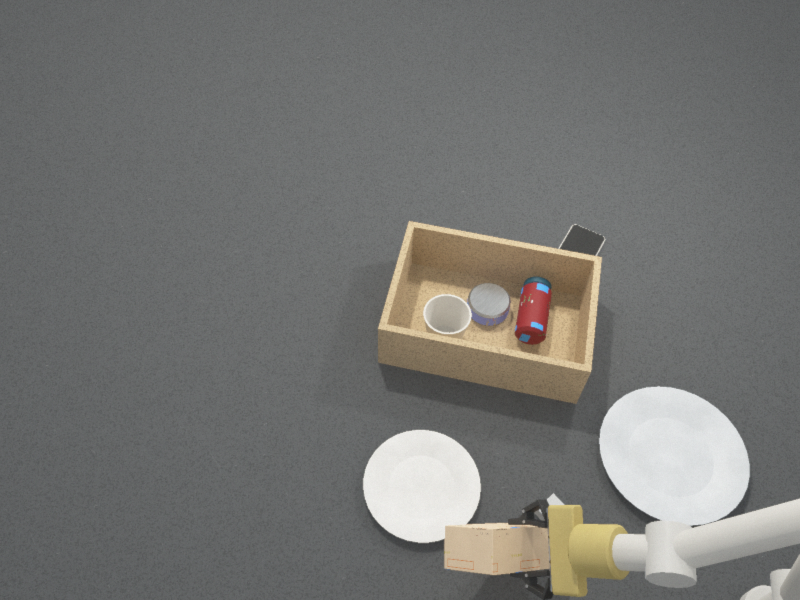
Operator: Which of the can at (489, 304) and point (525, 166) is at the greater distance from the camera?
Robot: Point (525, 166) is further.
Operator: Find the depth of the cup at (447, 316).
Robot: Somewhere near 1.49 meters.
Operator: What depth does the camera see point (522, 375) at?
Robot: 1.39 meters from the camera.
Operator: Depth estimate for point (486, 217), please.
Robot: 1.69 meters or so.
